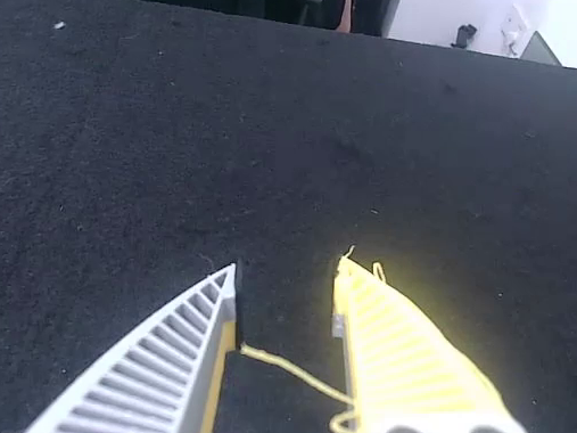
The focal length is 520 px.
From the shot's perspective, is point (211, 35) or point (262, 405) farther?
point (211, 35)

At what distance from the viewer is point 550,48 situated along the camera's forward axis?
1.351 metres

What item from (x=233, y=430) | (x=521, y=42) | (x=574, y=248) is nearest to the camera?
(x=233, y=430)

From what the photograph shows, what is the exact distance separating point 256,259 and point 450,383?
0.167m

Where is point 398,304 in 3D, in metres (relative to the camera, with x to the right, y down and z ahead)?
(0.024, 0.019, 0.112)

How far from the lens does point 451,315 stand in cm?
24.6

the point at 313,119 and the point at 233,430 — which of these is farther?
the point at 313,119

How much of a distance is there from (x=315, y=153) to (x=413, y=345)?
218mm

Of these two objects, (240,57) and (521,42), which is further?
(521,42)

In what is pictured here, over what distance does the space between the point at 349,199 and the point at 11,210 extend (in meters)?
0.170

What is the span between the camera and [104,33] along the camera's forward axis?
36.1cm

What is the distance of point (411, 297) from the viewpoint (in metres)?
0.249

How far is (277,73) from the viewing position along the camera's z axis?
359 mm

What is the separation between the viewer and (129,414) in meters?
0.082

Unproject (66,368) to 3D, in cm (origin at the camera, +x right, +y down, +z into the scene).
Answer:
(-8.5, 5.8, 20.3)

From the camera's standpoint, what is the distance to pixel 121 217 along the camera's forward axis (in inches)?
10.05

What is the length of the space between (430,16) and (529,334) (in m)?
1.749

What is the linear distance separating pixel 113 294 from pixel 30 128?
123 mm

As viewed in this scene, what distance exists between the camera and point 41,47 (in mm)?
341

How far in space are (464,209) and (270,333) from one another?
0.142m

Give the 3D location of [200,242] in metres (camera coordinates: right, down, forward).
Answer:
(-0.043, 0.012, 0.252)

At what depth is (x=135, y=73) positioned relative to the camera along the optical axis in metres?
0.336

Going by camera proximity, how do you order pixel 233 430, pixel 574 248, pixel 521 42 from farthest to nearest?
pixel 521 42 → pixel 574 248 → pixel 233 430
